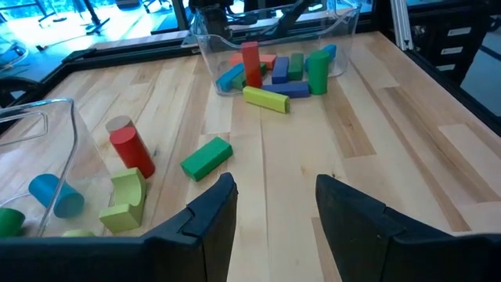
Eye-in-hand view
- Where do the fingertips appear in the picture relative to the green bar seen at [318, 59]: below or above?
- below
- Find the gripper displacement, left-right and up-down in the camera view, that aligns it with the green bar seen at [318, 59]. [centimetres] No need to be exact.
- right 8 cm and up 5 cm
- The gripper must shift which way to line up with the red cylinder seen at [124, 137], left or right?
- left
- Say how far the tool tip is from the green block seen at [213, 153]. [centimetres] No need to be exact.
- approx. 21 cm
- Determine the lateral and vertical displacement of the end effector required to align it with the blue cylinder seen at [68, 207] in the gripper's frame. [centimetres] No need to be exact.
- left 21 cm and down 10 cm
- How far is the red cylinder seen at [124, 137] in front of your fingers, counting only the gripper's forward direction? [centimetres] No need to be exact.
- approx. 17 cm
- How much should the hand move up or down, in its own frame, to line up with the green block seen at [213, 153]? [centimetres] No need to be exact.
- down 6 cm
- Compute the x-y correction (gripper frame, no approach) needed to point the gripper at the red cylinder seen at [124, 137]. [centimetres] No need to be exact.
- left 15 cm and down 3 cm
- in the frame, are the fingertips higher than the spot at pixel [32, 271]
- yes
